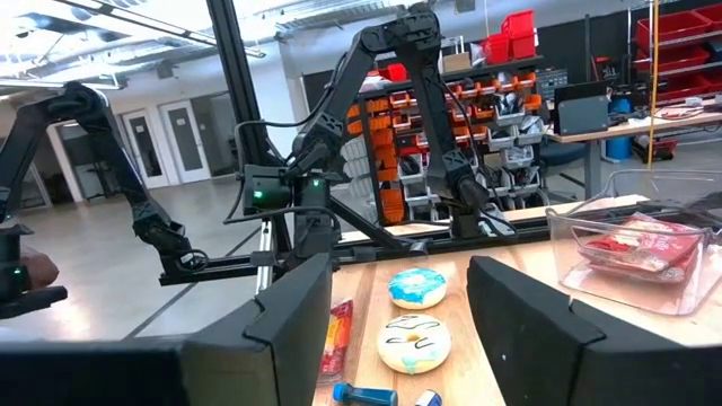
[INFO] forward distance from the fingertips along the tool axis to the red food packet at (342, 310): 13.6 inches.
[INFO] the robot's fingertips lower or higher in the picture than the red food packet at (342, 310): Higher.
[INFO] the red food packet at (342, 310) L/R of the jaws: Left.
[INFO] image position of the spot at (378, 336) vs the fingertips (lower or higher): Lower.
